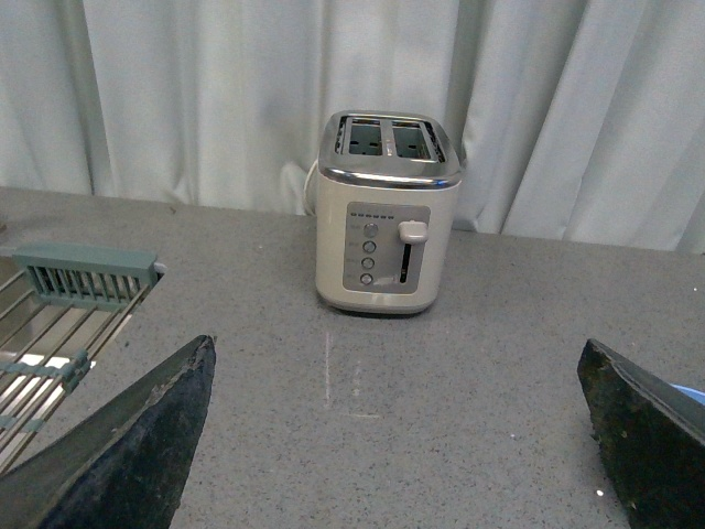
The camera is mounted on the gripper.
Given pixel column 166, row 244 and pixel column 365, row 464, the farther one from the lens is pixel column 166, row 244.
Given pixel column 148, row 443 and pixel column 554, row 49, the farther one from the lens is pixel column 554, row 49.
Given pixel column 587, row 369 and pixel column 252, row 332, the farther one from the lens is pixel column 252, row 332.
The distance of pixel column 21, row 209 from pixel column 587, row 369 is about 88.2 cm.
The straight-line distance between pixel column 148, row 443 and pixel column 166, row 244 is 63.7 cm.
